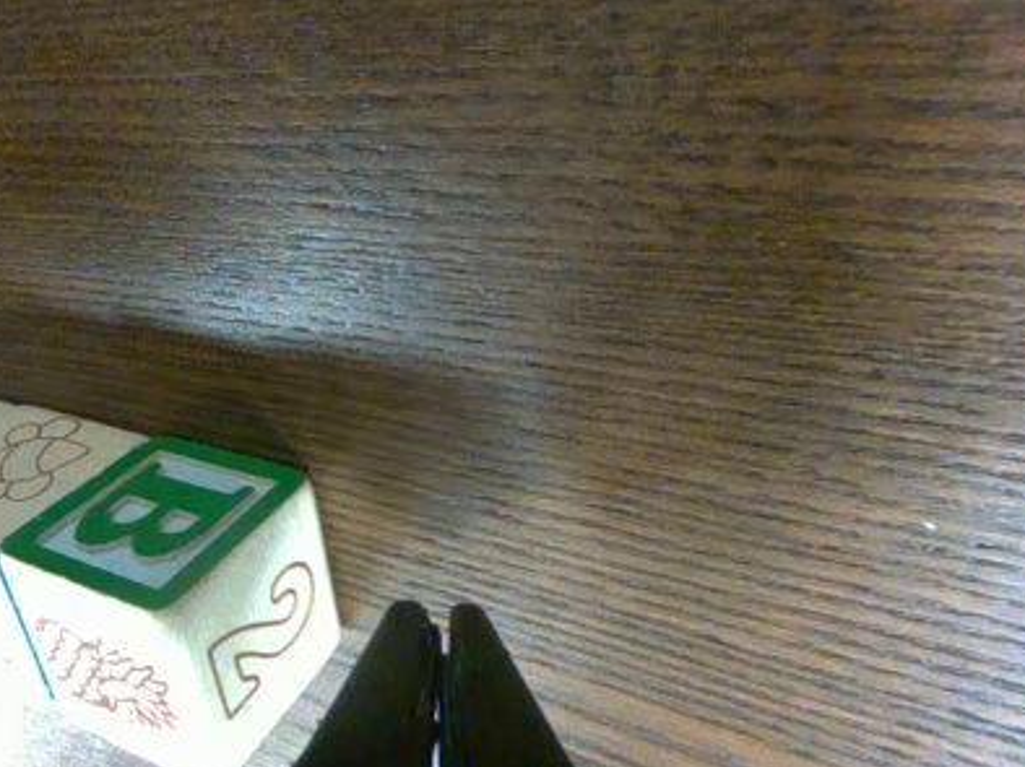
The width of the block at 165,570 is 1.7 in.
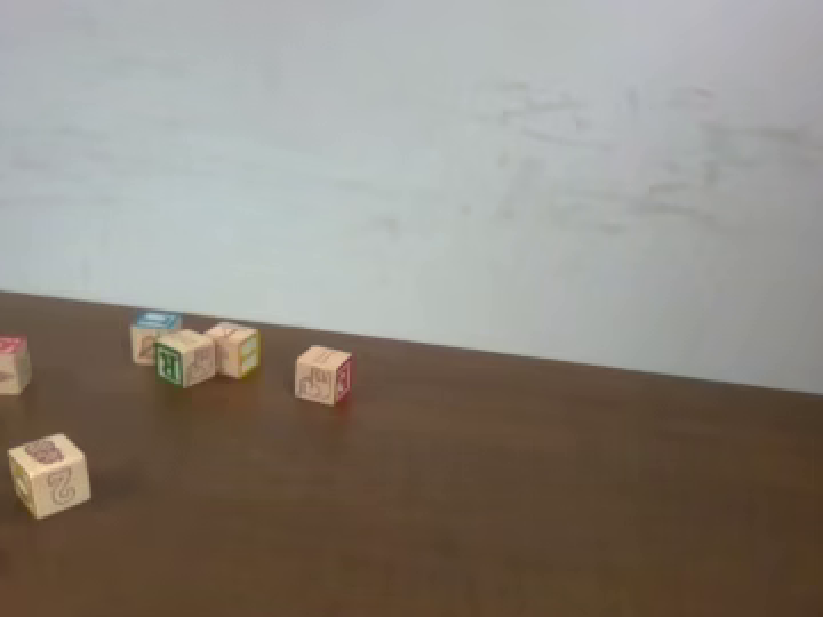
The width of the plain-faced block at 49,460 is 1.5 in.
